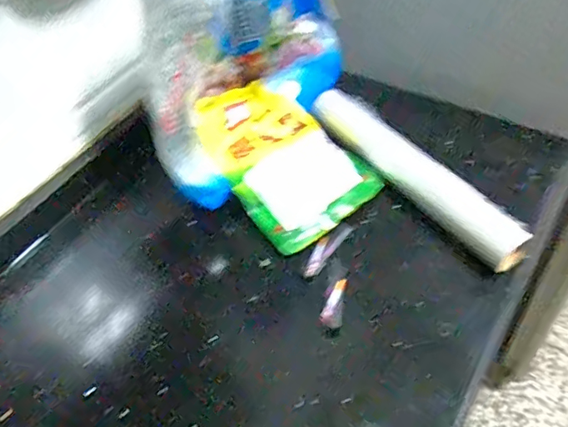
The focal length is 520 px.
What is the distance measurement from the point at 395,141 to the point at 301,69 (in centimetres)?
16.2

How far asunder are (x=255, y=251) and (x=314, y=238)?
6.7 cm

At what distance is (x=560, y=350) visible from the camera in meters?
1.28

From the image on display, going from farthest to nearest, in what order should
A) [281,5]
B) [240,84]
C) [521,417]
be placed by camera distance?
[521,417] > [240,84] > [281,5]

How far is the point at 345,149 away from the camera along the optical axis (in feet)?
2.00

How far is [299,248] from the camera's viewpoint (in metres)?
0.55

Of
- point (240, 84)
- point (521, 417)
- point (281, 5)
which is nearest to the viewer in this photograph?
point (281, 5)

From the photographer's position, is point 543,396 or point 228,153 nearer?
point 228,153

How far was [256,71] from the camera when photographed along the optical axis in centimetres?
62.8

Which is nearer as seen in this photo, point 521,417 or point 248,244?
point 248,244

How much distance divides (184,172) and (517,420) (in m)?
1.01

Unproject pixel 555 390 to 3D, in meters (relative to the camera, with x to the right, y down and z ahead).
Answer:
(0.633, 0.412, 1.221)

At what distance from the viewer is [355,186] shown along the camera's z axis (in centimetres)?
60.8

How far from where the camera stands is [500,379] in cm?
124.0

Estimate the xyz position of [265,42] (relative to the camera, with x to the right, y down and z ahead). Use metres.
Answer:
(-0.022, -0.198, 0.607)

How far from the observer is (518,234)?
0.52 meters

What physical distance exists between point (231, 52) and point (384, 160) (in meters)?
0.21

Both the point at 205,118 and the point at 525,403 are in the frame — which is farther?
the point at 525,403

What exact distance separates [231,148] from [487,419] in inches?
37.43

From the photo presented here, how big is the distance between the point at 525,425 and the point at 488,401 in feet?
0.28

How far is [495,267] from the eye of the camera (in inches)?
21.09

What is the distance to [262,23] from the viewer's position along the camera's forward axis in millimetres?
587

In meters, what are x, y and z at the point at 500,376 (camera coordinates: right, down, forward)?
(0.510, 0.384, 1.237)
